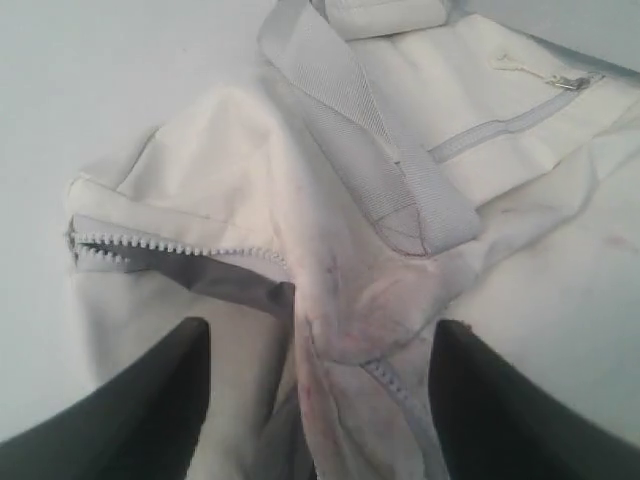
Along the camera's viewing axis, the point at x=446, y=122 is 28 centimetres out.
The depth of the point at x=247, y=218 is 22 centimetres.
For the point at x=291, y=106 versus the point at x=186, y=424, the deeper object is the point at x=291, y=106.
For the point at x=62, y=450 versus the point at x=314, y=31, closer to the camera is the point at x=62, y=450.
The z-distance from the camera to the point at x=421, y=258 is 22 centimetres.
